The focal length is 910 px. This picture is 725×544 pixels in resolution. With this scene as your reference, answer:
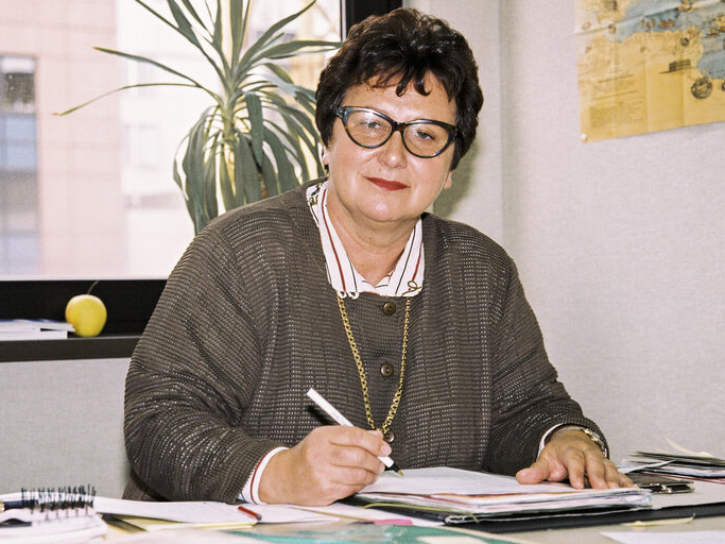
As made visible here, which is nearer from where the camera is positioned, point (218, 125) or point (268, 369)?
point (268, 369)

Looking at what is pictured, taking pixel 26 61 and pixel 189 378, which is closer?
pixel 189 378

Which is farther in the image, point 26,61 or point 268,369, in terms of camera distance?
point 26,61

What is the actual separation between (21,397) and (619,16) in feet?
5.35

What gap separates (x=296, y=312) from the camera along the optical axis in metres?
1.49

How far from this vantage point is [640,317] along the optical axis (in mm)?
1986

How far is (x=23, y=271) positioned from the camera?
2239 mm

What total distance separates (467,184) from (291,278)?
1.13 m

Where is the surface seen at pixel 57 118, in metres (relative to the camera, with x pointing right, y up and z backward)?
(-0.76, 0.38, -2.26)

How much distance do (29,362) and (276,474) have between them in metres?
1.25

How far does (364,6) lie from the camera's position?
8.41 feet

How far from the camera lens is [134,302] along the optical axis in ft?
7.64

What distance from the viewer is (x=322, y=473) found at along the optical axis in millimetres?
1051

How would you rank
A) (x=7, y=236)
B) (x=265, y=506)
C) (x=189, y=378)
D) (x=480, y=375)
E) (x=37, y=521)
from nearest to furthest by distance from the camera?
(x=37, y=521), (x=265, y=506), (x=189, y=378), (x=480, y=375), (x=7, y=236)

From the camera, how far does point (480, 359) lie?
5.31 feet

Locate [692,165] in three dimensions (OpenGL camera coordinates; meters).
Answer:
(0.67, 0.22, -1.85)

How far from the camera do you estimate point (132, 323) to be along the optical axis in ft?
7.66

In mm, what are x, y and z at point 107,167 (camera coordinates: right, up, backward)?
(-649, 266, -2320)

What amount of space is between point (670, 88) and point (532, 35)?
0.57 metres

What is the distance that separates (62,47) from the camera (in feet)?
7.42

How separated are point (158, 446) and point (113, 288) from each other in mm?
1139

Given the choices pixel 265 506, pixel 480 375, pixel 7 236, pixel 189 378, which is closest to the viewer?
pixel 265 506

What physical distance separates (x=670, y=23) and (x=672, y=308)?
59cm
